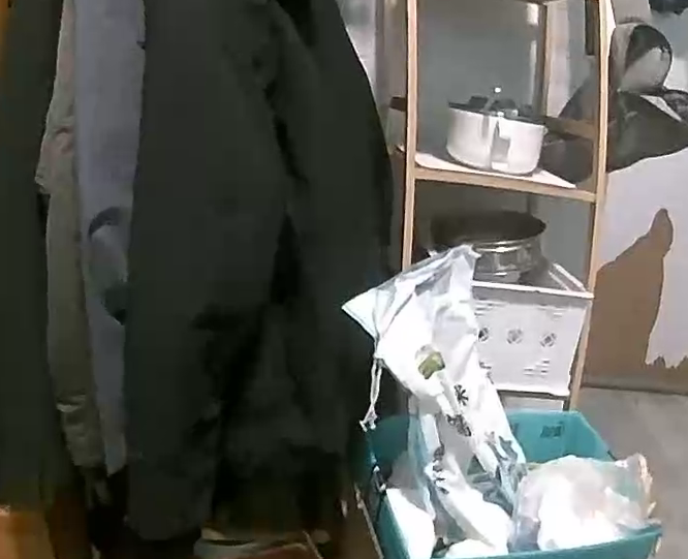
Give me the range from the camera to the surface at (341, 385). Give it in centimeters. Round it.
Approximately 71 centimeters
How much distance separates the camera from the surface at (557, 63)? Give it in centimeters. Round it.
Approximately 109 centimeters
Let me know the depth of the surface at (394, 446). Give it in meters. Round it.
Approximately 0.80 meters
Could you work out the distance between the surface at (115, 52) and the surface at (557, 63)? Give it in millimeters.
Approximately 801 millimeters
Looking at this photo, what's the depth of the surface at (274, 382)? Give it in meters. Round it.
Approximately 0.74 meters
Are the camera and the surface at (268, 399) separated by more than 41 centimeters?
Yes
